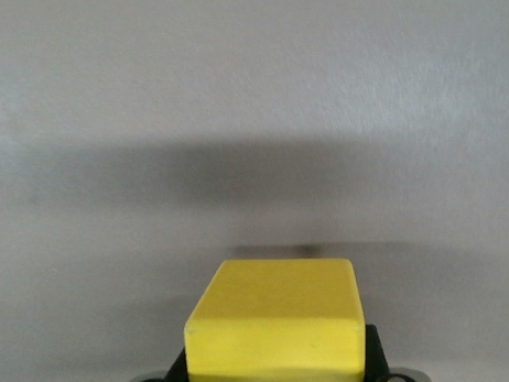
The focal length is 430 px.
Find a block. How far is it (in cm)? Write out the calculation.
Location: (274, 329)
Edge pixels: (186, 356), (364, 356)
Size in pixels = 364 - 186 = 178 px
True size ~ 4.9 cm
Depth = focal length * true size / size in pixels = 430 * 4.9 / 178 = 11.8 cm
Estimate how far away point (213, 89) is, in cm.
17.6
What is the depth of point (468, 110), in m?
0.174
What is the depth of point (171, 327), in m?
0.191
